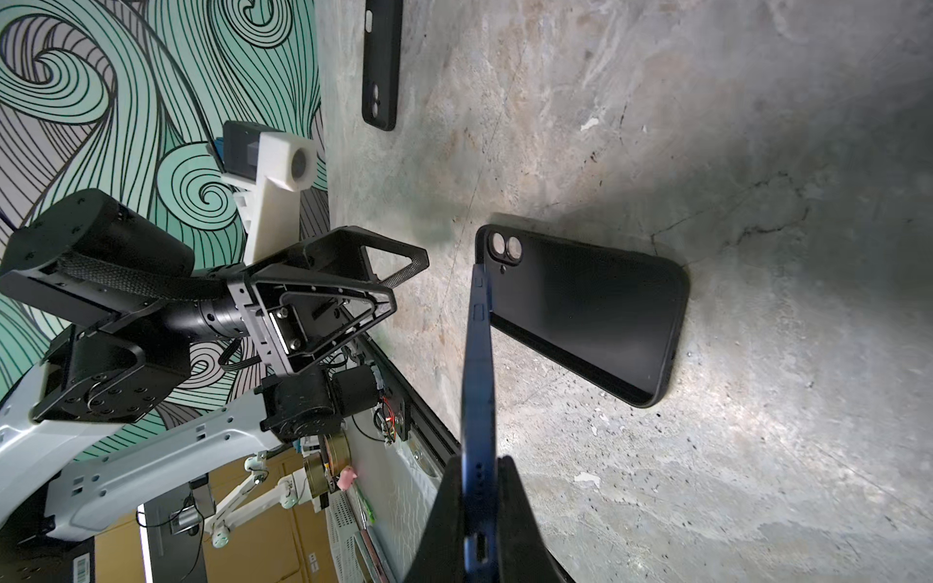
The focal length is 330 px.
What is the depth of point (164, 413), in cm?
61.6
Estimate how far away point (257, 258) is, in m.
0.227
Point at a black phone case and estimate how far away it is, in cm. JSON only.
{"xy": [591, 304], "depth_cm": 19.2}
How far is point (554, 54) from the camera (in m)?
0.192
